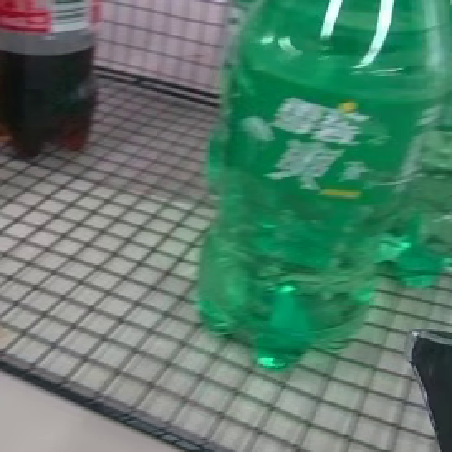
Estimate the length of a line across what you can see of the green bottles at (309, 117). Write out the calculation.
True span: about 6.0 cm
Opposite edges: (223, 106), (430, 133)
Span in pixels = sqrt((430 - 223)^2 + (133 - 106)^2) = 209 px
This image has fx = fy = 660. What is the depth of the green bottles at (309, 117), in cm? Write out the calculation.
Depth = focal length * true span / span in pixels = 660 * 6.0 / 209 = 18.9 cm
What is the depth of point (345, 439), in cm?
21.1
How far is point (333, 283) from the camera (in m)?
0.215
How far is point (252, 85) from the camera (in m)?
0.183
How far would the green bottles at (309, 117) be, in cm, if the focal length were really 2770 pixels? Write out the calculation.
Depth = focal length * true span / span in pixels = 2770 * 6.0 / 209 = 79.5 cm
